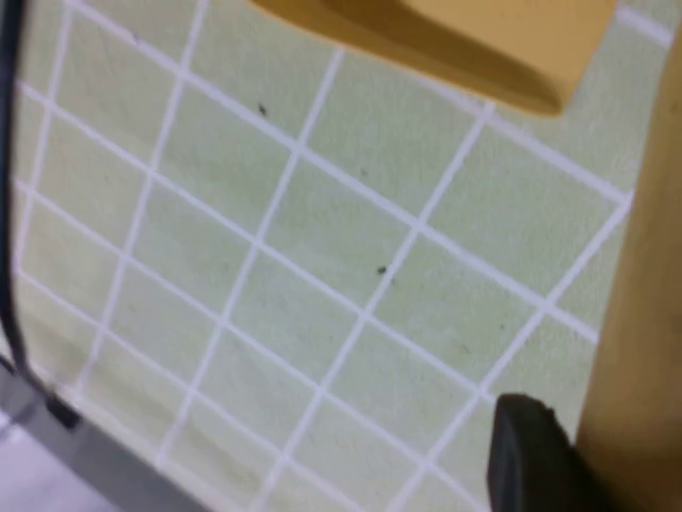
Seen from the camera, the spot at pixel 327,365 lies at a depth of 246 millimetres.
Seen from the camera, the spot at pixel 508,332 lies at a depth of 213 millimetres.
Seen from the camera, the spot at pixel 288,188 lies at a depth of 223 millimetres.
Seen from the camera, the spot at pixel 366,389 lies at a depth of 243 millimetres.
Seen from the camera, the spot at pixel 86,33 lies at a depth of 227 millimetres.
Seen from the camera, the spot at pixel 259,52 lies at a depth of 208 millimetres.
The camera is separated from the spot at pixel 341,165 by 212 millimetres.
The actual distance between the spot at pixel 327,365 and the spot at pixel 341,165 is close to 79 millimetres.
